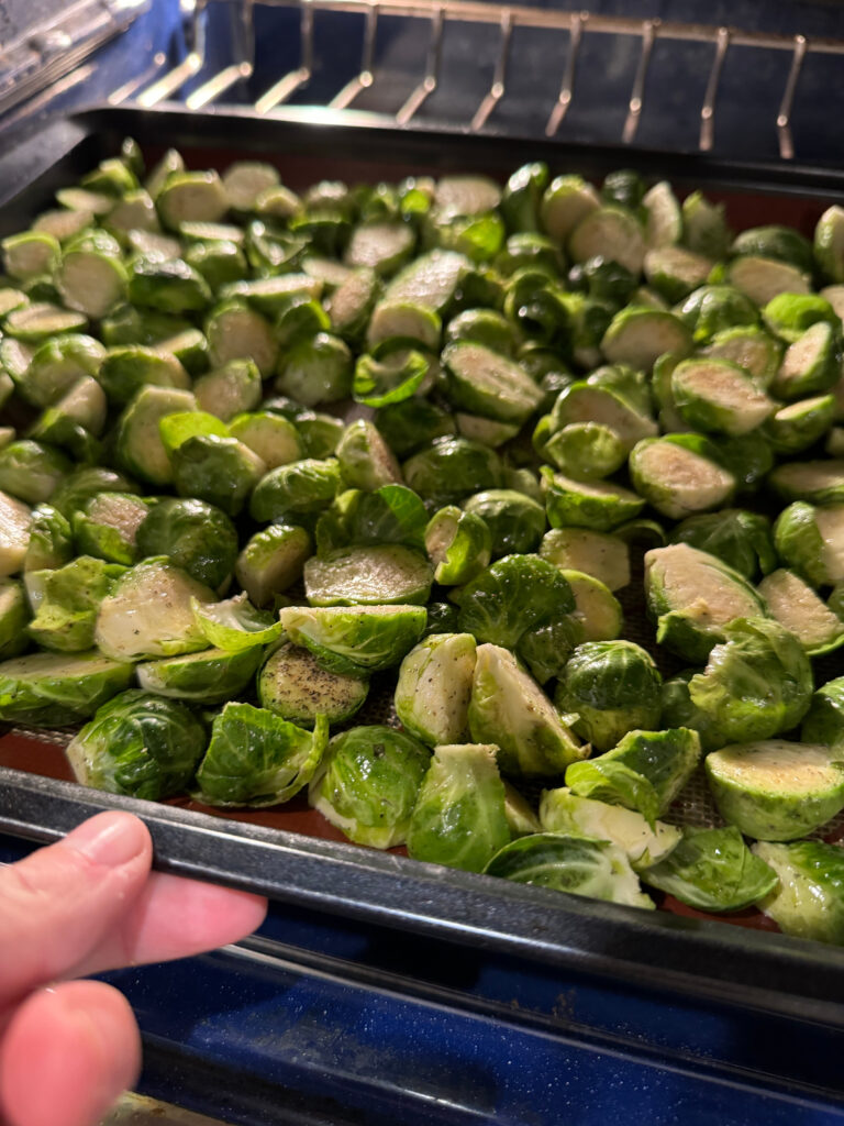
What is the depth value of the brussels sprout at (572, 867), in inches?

approx. 11.8 in

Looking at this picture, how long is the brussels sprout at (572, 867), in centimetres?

approx. 3.7 cm

